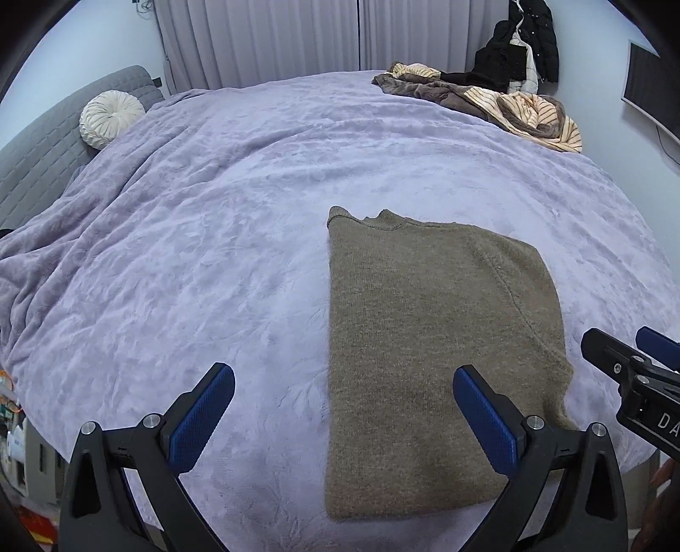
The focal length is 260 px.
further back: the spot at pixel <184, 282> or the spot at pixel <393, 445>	spot at pixel <184, 282>
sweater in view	Yes
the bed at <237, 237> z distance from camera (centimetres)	33.4
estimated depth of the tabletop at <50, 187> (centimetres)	Not found
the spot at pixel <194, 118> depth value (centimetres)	79.9
